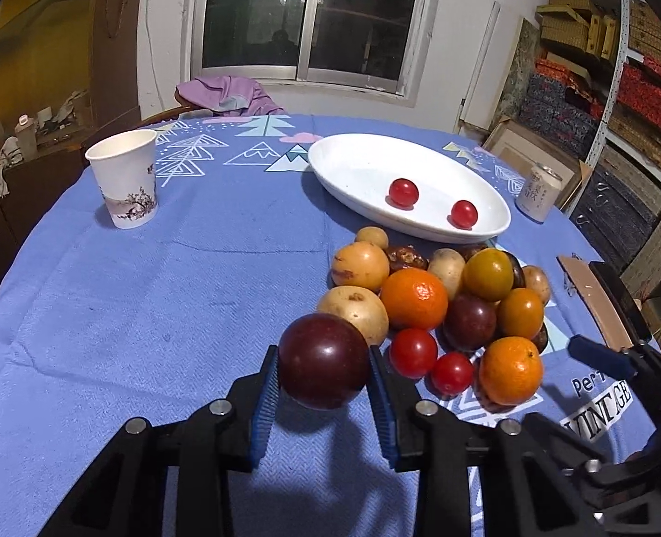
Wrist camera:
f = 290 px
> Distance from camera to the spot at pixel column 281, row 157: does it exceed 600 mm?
Nope.
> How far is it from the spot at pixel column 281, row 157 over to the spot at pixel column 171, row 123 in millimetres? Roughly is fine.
314 mm.
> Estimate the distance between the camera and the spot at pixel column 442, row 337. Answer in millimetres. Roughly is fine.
192 mm.
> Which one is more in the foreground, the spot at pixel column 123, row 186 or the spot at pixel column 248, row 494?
The spot at pixel column 248, row 494.
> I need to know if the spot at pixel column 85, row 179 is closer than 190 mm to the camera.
Nope.
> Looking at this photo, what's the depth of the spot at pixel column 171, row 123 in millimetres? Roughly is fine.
474 mm.
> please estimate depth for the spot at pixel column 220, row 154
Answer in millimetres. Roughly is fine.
371 mm.
